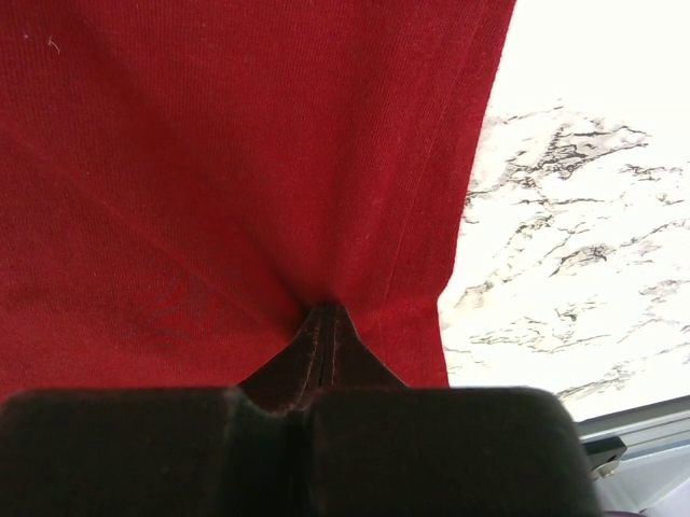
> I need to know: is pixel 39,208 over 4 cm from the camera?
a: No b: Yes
b
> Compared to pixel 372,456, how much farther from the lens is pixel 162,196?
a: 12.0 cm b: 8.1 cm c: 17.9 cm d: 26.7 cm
b
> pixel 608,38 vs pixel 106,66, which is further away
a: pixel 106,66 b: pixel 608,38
b
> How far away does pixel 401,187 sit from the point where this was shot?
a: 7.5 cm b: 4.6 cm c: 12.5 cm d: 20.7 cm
c
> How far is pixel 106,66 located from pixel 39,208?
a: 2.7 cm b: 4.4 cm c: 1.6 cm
b
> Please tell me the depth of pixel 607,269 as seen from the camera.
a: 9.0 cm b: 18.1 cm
b
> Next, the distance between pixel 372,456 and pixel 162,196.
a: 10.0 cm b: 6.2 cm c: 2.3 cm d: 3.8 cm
a
